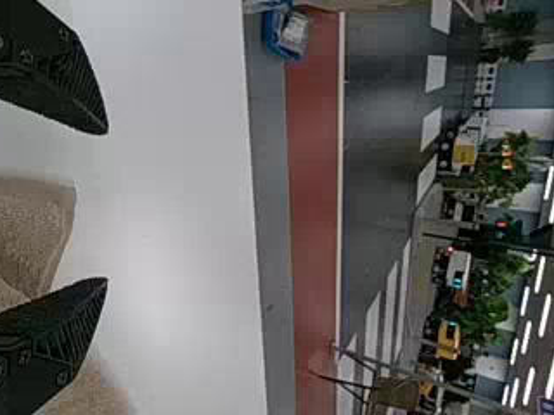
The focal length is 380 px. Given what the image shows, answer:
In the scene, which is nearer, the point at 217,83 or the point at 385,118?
the point at 217,83

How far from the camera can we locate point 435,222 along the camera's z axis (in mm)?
6546

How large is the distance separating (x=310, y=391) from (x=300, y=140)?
216.0cm

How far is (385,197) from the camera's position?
4.594m

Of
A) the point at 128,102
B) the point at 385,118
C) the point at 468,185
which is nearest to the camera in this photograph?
the point at 128,102

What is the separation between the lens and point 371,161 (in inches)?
152.25

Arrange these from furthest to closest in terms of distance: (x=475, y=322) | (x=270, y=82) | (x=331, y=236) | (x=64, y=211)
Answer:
(x=475, y=322)
(x=331, y=236)
(x=270, y=82)
(x=64, y=211)

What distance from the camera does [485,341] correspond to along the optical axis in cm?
966.9

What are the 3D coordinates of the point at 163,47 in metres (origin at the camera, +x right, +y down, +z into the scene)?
(-0.096, -0.135, 0.307)

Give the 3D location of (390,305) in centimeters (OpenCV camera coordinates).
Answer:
(164.6, 143.6, 564.4)

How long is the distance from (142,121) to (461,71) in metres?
11.007

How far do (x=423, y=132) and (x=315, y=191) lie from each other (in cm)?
421.8

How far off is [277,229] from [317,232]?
65.6cm

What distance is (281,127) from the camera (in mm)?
2162

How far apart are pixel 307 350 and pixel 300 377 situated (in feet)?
0.713

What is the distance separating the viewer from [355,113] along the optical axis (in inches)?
129.31

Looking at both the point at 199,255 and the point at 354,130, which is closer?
the point at 199,255

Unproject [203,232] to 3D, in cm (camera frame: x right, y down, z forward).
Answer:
(-7.7, 2.6, 38.6)

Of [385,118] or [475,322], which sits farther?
[475,322]

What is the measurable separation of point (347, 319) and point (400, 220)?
7.376 feet

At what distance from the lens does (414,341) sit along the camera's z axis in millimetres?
7821

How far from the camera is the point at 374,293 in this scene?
4740 mm

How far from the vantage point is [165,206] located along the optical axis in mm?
334
